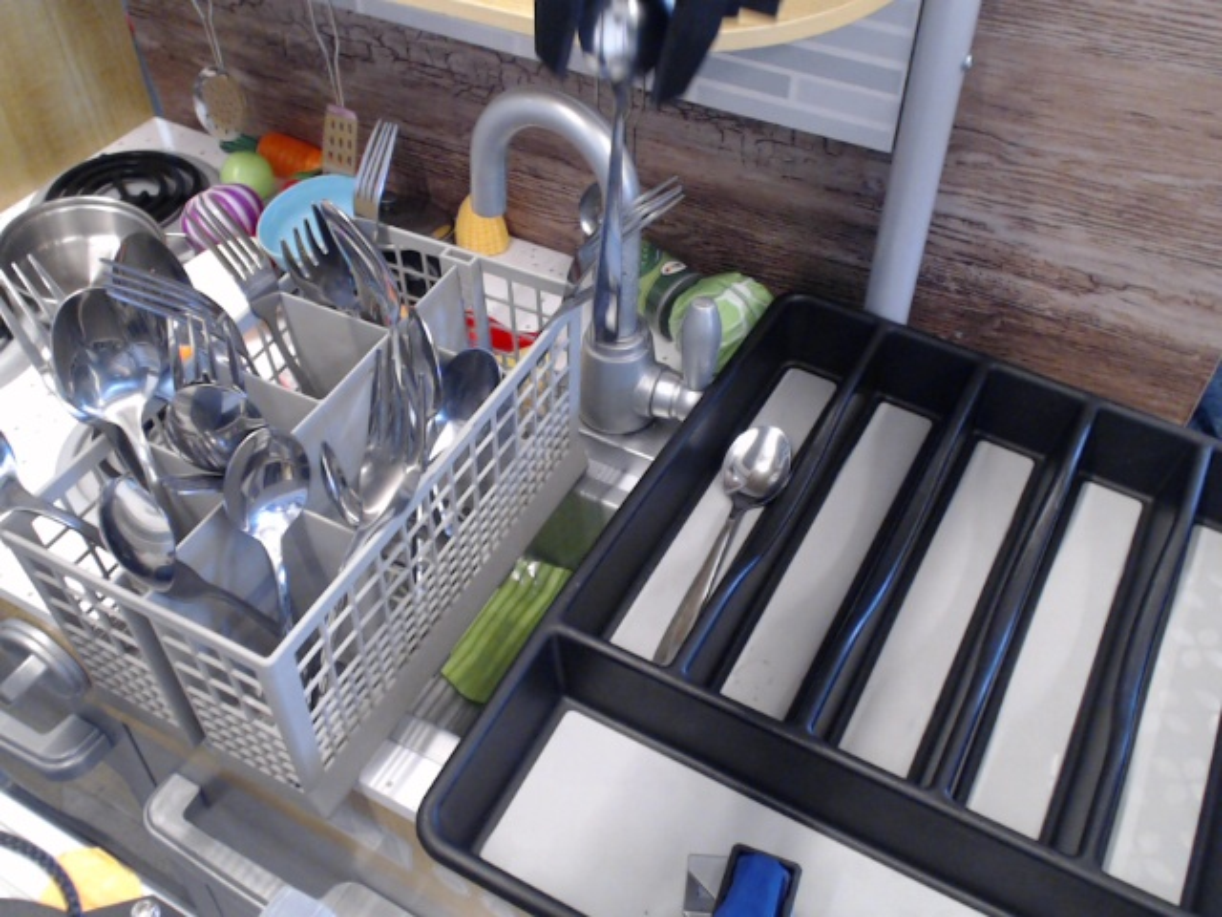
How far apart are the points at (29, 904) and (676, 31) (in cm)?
32.2
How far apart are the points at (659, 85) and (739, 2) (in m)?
0.04
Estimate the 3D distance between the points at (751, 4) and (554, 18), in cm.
6.8
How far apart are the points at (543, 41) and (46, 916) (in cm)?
31.0
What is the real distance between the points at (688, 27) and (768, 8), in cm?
2.8
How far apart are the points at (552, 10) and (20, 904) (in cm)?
31.2
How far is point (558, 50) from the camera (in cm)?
41.3
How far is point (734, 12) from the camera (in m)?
0.40
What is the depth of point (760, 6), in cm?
39.9
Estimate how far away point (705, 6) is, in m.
0.39
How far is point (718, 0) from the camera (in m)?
0.39
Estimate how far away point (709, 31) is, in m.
0.40
